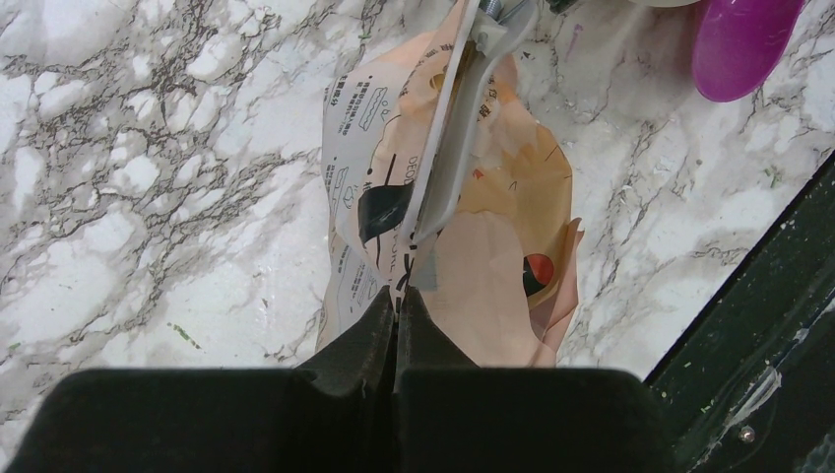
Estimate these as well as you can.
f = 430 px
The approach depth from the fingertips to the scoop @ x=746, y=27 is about 16.8 cm.
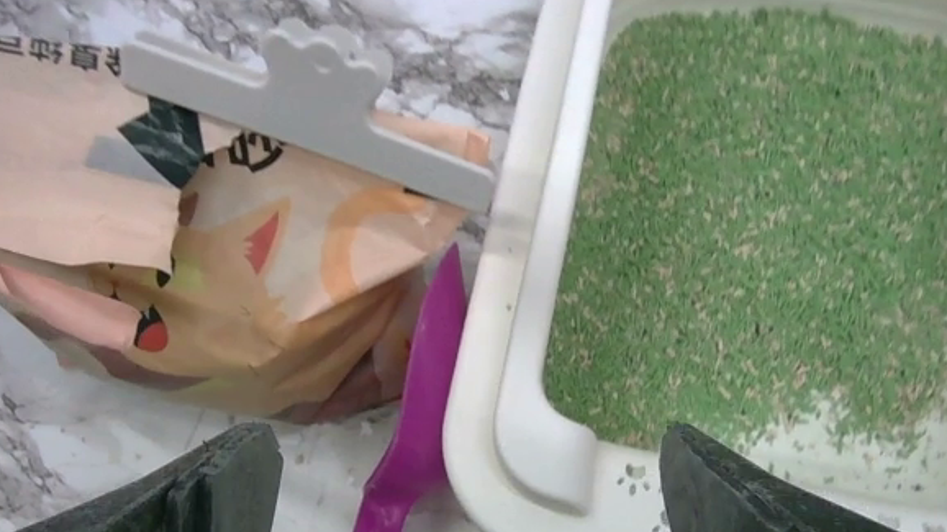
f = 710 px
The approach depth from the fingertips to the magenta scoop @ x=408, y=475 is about 7.7 cm.
